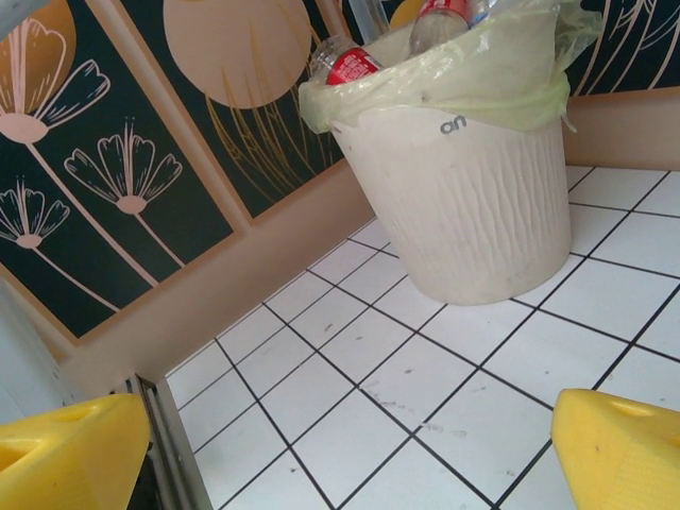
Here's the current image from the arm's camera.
> Forward distance along the tool axis, fingertips to the red label at x=342, y=64?
~42 cm.
> Which horizontal and vertical shift centers the end effector on the red label at x=342, y=64?
0 cm to the left / 6 cm up.
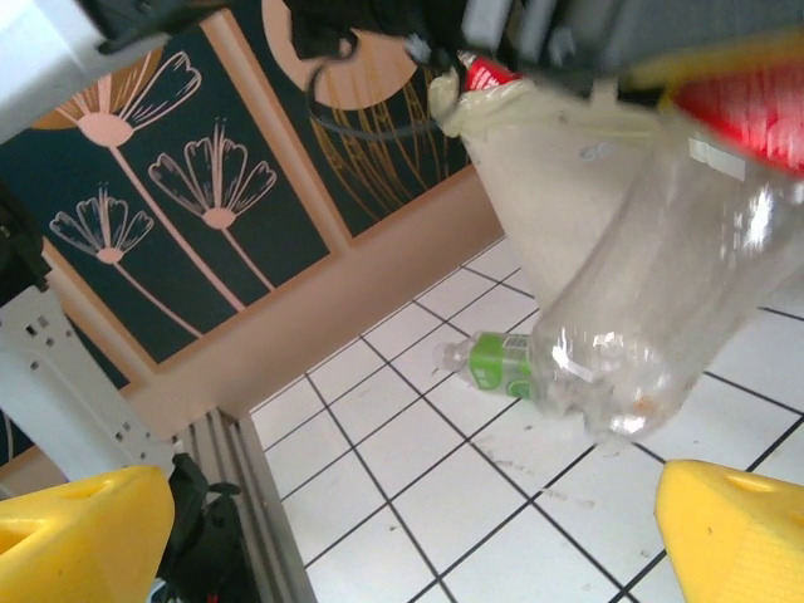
> Forward distance along the tool axis, fingertips to the green-label bottle at x=515, y=364?
~34 cm.
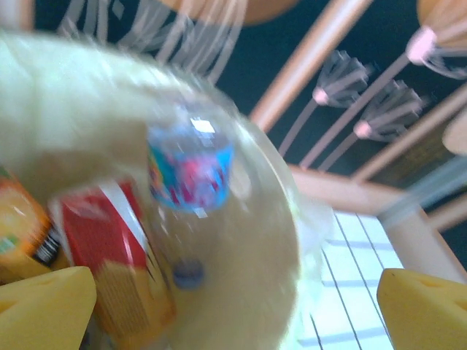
> Forward distance along the tool axis, fingertips to the blue-and-pink label at x=190, y=172?
~13 cm.
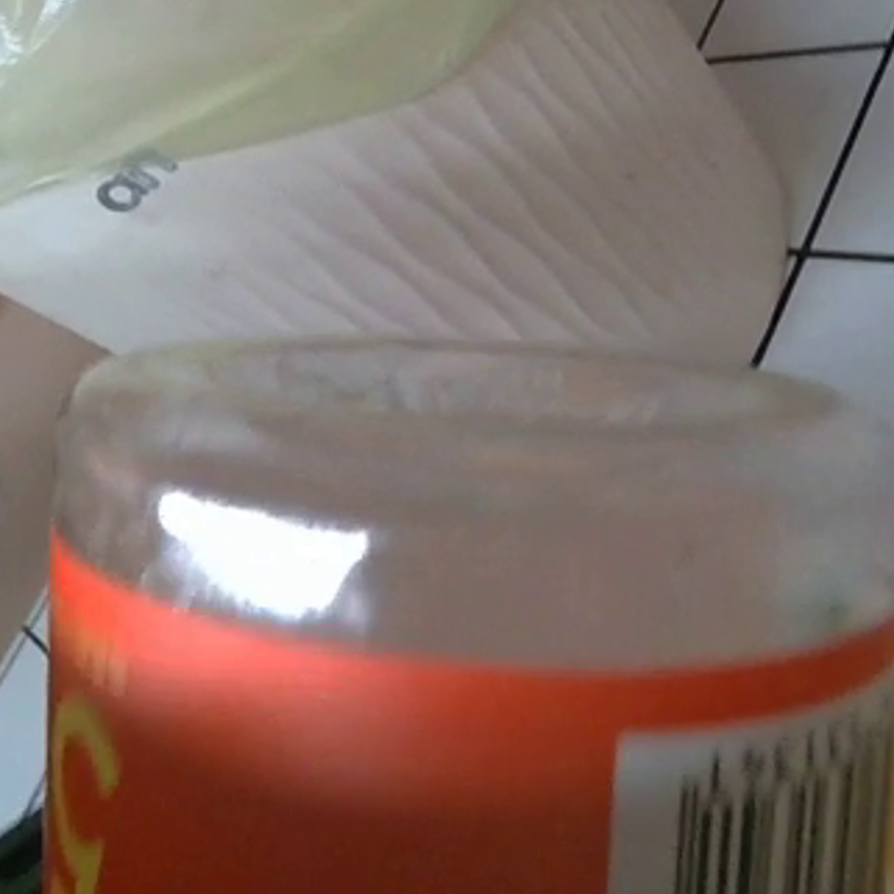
> Forward distance along the tool axis, fingertips to the bin at x=416, y=199?
~22 cm.
